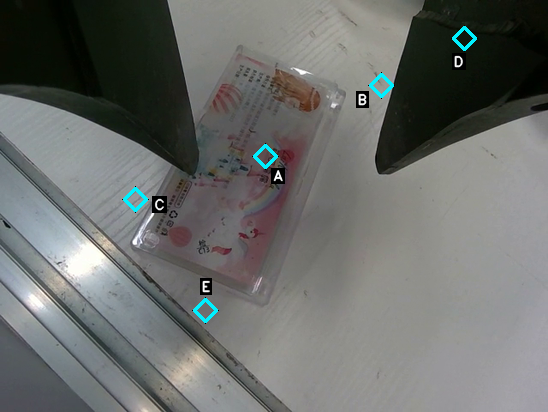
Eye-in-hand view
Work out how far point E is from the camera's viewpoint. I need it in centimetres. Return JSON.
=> {"value_cm": 14.5}
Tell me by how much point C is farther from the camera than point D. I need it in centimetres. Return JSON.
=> {"value_cm": 7.4}
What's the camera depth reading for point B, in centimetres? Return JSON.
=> {"value_cm": 19.5}
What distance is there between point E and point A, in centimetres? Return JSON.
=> {"value_cm": 7.4}
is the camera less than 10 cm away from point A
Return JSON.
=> {"value": false}
